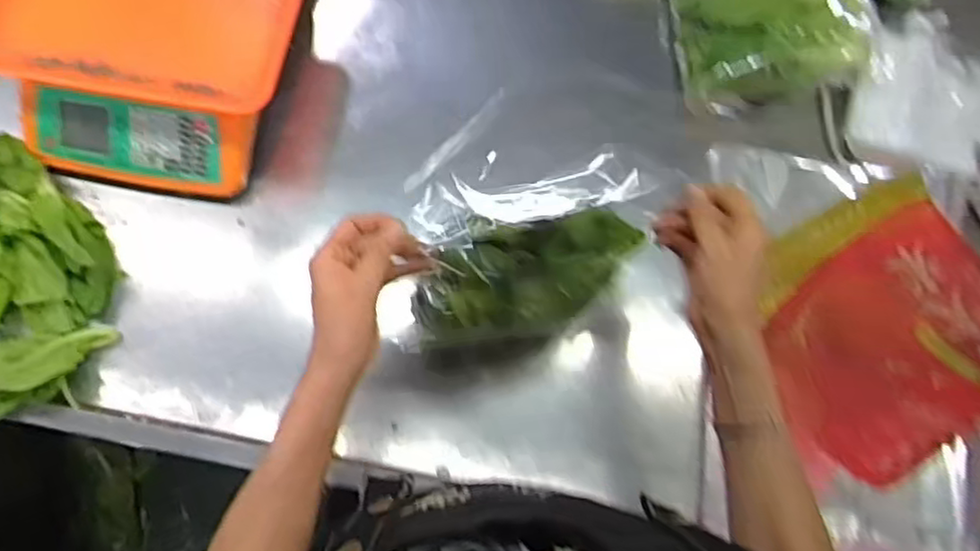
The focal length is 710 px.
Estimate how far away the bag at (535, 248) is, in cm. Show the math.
Opposite edges: (413, 224), (659, 181)
Actual size ≈ 19.3 cm
Size in pixels = √((659 - 413)² + (224 - 181)²) = 250 px
Depth = focal length × actual size / size in pixels = 710 × 19.3 / 250 = 54.8 cm
